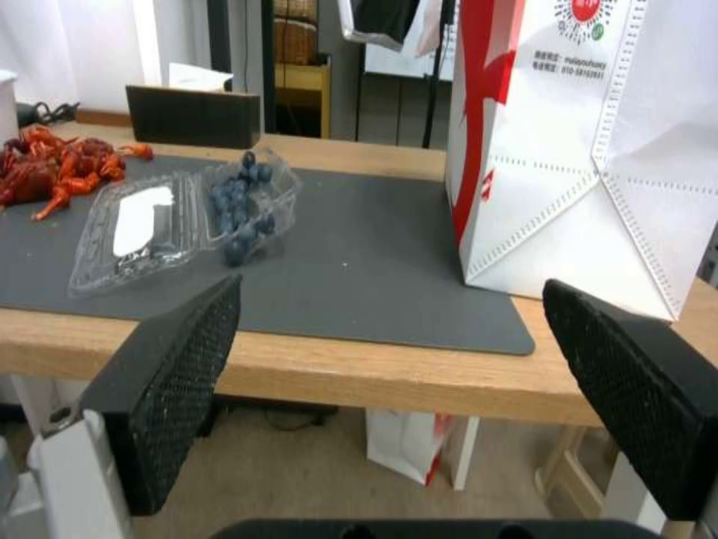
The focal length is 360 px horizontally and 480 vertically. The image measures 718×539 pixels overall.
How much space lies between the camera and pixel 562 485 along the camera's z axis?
41.38 inches

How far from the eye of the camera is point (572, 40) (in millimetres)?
282

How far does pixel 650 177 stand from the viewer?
0.30 meters

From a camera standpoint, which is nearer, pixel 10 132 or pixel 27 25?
pixel 10 132

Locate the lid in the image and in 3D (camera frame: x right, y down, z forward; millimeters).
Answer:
[135,225], at (-217, -33, 348)

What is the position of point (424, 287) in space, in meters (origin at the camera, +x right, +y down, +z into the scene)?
(0.062, 0.012, 0.347)

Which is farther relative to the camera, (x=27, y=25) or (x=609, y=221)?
(x=27, y=25)

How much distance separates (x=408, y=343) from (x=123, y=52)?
2.770 ft

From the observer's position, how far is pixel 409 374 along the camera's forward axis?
0.830 ft

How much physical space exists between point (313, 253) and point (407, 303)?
0.12 m

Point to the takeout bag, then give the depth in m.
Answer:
(591, 150), 0.303 m

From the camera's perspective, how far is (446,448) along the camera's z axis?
3.724 feet

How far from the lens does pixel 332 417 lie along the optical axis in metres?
1.25

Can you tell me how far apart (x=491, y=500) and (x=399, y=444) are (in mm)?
299

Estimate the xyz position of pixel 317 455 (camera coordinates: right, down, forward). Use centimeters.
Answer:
(-13.5, 43.8, 113.9)

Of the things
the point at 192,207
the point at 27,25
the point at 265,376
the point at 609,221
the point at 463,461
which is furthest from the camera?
the point at 463,461

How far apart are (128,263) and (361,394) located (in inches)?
8.67

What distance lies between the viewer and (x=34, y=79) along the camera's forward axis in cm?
80.1

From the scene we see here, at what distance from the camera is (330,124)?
2701 mm

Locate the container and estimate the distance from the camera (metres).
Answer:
[247, 198], 0.428 metres
